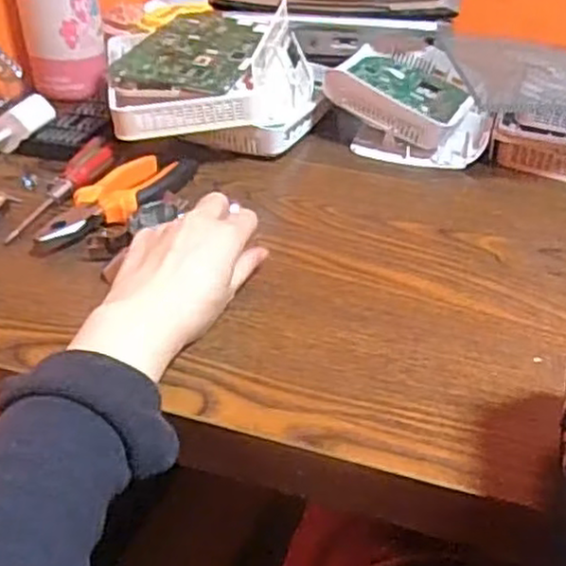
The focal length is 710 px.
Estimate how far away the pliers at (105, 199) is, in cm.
52.9
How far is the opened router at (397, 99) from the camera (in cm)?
69.1
